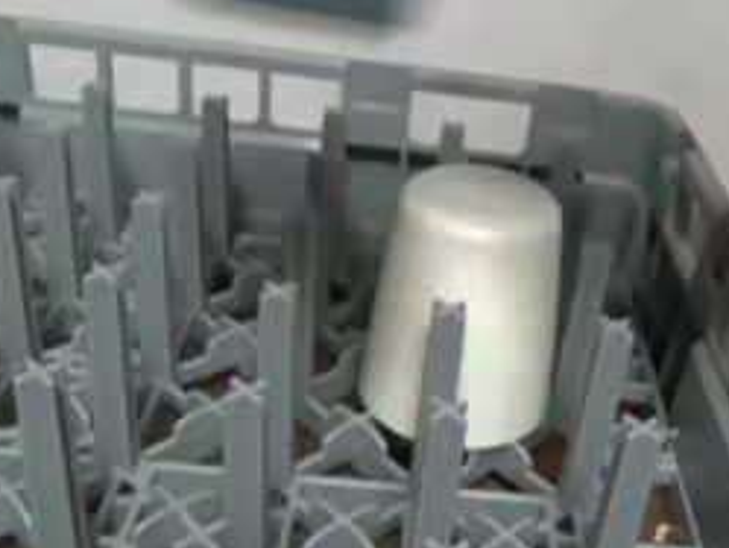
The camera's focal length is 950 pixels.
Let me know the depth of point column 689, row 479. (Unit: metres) About 0.336 m.
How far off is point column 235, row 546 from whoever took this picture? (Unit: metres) About 0.277 m.
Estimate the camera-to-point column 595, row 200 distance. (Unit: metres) About 0.482 m.
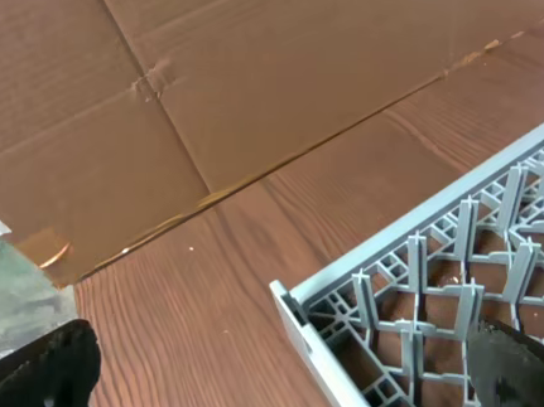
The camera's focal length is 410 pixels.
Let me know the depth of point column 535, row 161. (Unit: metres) About 0.413 m.
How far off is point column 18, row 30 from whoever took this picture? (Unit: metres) About 0.332 m.
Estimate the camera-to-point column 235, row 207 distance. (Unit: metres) About 0.510 m.
